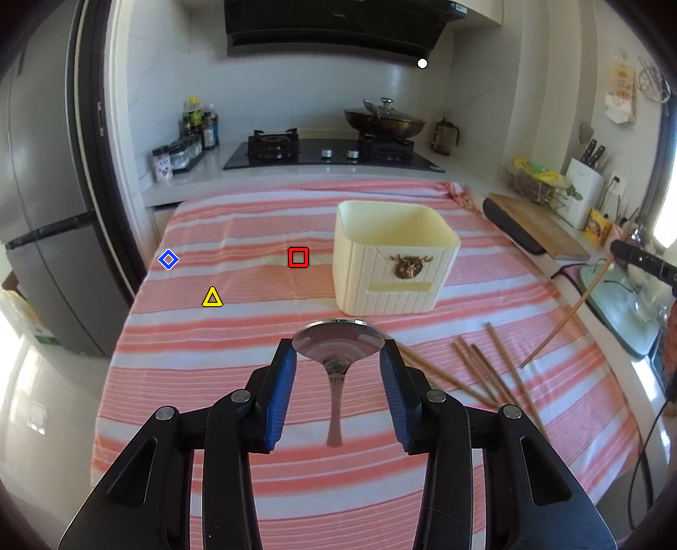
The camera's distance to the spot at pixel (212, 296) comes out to 38.3 cm.
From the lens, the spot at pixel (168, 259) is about 45.2 cm away.
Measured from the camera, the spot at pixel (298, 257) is 47.4 cm away.
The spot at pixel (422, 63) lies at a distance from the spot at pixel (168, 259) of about 127.6 cm.
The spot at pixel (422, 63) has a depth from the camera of 84.6 cm.
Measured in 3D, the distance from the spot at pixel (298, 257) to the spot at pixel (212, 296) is 17.2 cm.
